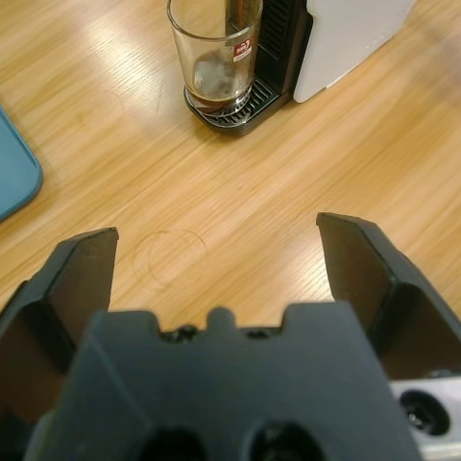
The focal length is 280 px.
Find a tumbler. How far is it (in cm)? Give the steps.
Position in the image: (215, 58)
Opposite edges: (179, 57), (255, 57)
Span in pixels = 255 - 179 = 76 px
True span ≈ 6.3 cm
Distance from the camera = focal length * true span / span in pixels = 280 * 6.3 / 76 = 23.2 cm
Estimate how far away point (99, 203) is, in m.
0.295
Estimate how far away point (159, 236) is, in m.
0.284
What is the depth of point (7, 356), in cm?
6.5
